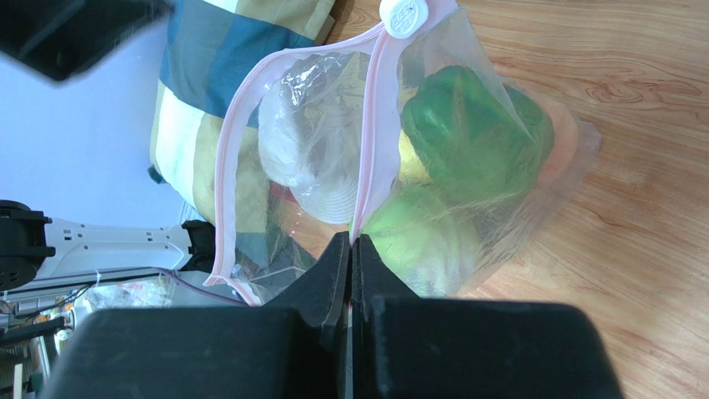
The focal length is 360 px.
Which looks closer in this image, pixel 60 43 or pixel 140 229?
pixel 60 43

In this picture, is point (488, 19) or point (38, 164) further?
point (38, 164)

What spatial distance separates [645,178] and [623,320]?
0.439 ft

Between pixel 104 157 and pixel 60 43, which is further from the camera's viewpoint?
pixel 104 157

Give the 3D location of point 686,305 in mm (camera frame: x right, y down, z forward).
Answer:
(288, 92, 303)

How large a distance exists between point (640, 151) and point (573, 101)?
78mm

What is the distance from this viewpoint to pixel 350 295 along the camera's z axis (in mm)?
96

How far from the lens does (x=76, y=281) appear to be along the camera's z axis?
82.3 cm

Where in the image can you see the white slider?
(408,14)

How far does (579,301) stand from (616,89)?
0.210 meters

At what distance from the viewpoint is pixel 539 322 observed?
0.107ft

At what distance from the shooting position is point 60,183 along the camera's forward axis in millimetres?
740

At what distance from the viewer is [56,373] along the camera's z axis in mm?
31

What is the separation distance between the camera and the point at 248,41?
53.8 centimetres

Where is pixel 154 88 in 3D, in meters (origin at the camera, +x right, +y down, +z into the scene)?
(-0.419, -0.235, 0.759)

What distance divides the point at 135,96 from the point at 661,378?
925 millimetres

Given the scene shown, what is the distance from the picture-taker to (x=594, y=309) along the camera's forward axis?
34.6 centimetres

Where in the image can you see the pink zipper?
(370, 141)

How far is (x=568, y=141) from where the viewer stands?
1.160 ft
